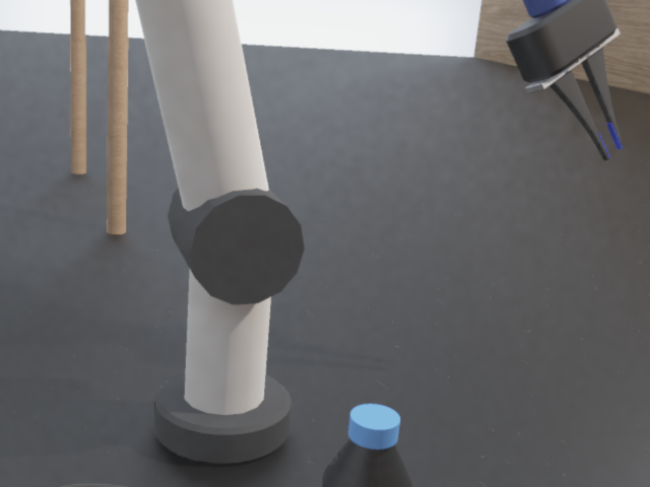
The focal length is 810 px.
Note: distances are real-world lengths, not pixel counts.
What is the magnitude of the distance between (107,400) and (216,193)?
26.3 centimetres

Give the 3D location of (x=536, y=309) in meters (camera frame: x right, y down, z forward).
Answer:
(0.285, 0.090, 1.089)

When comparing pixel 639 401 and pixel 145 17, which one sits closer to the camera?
pixel 145 17

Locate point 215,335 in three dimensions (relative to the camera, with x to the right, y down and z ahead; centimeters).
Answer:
(-9.0, 7.6, 67.1)

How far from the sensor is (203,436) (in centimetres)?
67.1

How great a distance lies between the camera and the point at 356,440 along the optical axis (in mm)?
478

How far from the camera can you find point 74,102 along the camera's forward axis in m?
1.519

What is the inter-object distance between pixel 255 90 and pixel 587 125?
223.8cm

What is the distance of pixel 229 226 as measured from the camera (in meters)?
0.623

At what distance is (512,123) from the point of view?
2.714 metres

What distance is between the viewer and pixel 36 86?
8.333 ft

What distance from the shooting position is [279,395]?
2.407 feet

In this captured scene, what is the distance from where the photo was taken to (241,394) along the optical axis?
0.691m

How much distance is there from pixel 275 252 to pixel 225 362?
108 millimetres

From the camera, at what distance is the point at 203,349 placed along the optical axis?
2.226 feet

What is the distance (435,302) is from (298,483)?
18.21 inches

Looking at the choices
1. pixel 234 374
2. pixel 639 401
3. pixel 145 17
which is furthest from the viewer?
pixel 639 401

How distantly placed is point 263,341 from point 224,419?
73 mm

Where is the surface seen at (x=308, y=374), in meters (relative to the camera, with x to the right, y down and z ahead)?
(-0.018, 0.138, 0.852)

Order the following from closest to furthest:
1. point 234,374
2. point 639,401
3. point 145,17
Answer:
point 145,17
point 234,374
point 639,401

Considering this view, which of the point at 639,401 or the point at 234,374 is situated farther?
the point at 639,401

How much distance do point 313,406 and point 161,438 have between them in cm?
15.9
